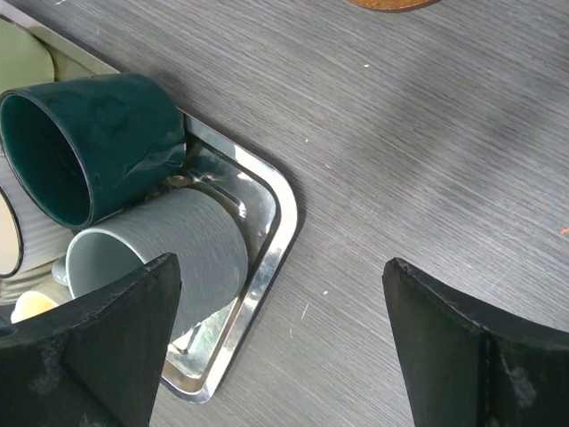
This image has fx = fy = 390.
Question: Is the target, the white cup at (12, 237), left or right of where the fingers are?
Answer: left

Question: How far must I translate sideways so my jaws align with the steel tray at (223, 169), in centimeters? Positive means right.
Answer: -4.4

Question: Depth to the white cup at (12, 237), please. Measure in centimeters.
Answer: 25.9

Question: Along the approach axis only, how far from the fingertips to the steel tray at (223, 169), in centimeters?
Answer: 12.6

